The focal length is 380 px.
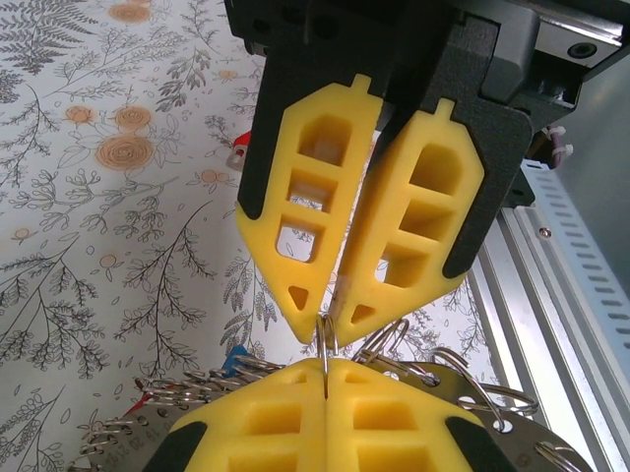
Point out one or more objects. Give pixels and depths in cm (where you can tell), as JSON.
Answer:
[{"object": "aluminium rail", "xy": [551, 295], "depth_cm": 28.2}, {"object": "small wire split ring", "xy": [326, 339]}]

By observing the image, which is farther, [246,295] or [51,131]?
[51,131]

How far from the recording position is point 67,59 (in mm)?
338

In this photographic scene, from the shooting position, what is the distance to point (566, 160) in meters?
0.395

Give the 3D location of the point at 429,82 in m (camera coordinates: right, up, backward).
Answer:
(0.024, 0.033, -0.082)

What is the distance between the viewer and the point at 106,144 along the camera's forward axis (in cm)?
28.7

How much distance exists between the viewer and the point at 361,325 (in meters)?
0.095

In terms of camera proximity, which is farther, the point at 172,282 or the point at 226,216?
the point at 226,216

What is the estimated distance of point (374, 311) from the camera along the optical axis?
9.5 centimetres

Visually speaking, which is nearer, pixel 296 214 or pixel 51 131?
pixel 296 214

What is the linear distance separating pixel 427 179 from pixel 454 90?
0.074 feet

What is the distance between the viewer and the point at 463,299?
0.868 ft

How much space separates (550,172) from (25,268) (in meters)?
0.438

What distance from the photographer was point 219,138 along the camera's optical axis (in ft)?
1.032

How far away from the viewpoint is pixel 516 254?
301mm

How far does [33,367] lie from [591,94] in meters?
0.643

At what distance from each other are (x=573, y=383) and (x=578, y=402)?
0.012m

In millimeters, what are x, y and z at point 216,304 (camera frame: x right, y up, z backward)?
(-61, -40, -227)
